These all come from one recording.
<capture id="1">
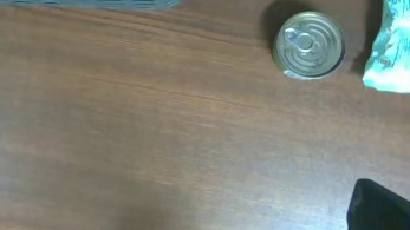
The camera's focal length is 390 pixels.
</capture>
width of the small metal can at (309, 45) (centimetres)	7.8
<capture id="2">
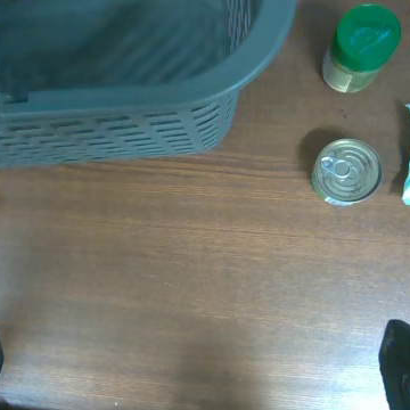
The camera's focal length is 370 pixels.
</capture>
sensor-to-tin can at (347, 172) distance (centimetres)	43.0
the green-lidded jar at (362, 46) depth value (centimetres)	39.1
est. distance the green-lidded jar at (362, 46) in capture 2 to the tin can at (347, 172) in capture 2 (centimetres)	13.7
